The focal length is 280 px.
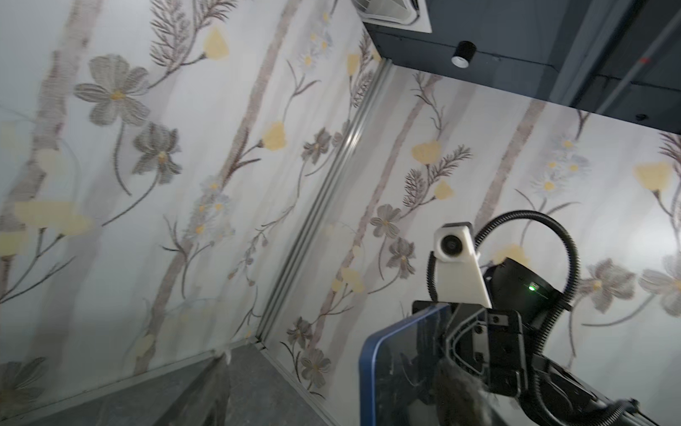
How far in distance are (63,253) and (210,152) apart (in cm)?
28.0

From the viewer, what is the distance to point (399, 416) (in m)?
0.142

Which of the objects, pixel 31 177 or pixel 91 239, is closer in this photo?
pixel 31 177

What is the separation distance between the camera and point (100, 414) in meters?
0.497

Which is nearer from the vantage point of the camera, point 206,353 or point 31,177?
point 31,177

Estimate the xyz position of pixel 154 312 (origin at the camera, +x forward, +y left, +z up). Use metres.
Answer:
(0.610, 0.411, -0.204)

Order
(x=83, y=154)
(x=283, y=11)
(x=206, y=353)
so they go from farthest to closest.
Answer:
(x=206, y=353), (x=283, y=11), (x=83, y=154)

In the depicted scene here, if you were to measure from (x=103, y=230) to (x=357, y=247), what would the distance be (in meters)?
0.617

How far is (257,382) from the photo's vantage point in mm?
752

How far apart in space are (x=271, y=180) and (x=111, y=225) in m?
0.359

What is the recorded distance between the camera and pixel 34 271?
410 millimetres

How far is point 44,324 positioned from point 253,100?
0.516 metres

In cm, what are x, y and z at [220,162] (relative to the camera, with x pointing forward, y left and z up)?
(59.6, 25.9, 10.1)

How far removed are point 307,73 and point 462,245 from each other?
1.877 feet

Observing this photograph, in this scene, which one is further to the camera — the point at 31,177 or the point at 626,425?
the point at 31,177

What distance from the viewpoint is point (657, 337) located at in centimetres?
58.4

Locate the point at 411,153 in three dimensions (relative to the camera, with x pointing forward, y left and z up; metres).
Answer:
(0.845, -0.211, 0.168)

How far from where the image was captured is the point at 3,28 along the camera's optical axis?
0.302 meters

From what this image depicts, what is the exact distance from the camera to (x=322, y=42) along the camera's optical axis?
0.689m

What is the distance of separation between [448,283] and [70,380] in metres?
0.686

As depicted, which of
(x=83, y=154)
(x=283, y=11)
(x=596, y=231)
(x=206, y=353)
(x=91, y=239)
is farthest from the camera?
(x=206, y=353)

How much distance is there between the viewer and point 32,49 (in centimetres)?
32.4

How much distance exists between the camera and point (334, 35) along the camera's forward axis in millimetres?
707
